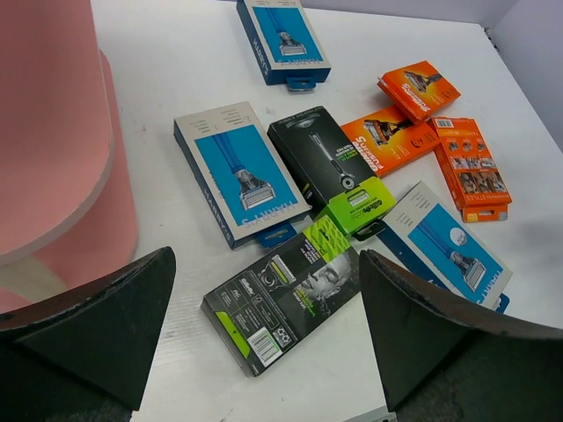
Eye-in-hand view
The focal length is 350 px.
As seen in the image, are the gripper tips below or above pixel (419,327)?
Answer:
above
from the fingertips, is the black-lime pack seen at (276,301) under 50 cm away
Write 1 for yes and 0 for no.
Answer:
1
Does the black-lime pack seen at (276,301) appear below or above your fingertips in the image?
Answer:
below
